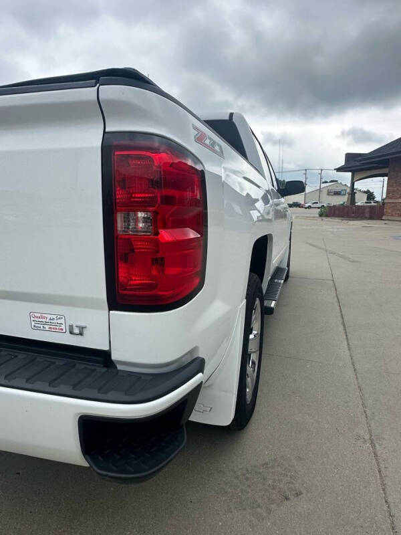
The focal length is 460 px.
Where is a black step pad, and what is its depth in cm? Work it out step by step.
Location: (134, 441)
Edges: (85, 457), (184, 426)
Span in the image = √((184 − 85)² + (457 − 426)²) = 104 px
True span ≈ 29.3 cm
Distance = focal length × true span ÷ span in the image = 460 × 29.3 ÷ 104 = 129.6 cm
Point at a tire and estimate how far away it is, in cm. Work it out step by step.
Location: (250, 358)
Edges: (242, 428), (256, 275)
Span in the image = √((256 − 242)² + (428 − 275)²) = 154 px
True span ≈ 66.1 cm
Distance = focal length × true span ÷ span in the image = 460 × 66.1 ÷ 154 = 197.4 cm
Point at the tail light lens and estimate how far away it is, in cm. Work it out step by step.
Location: (156, 221)
Edges: (154, 136), (160, 304)
Span in the image = √((160 − 154)² + (304 − 136)²) = 168 px
True span ≈ 46.5 cm
Distance = focal length × true span ÷ span in the image = 460 × 46.5 ÷ 168 = 127.3 cm
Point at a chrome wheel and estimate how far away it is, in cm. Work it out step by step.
Location: (253, 350)
Edges: (249, 402), (257, 299)
Span in the image = √((257 − 249)² + (402 − 299)²) = 103 px
True span ≈ 48.7 cm
Distance = focal length × true span ÷ span in the image = 460 × 48.7 ÷ 103 = 217.5 cm
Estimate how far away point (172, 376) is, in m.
1.30
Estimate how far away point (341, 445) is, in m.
1.92
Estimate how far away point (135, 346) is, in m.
1.30
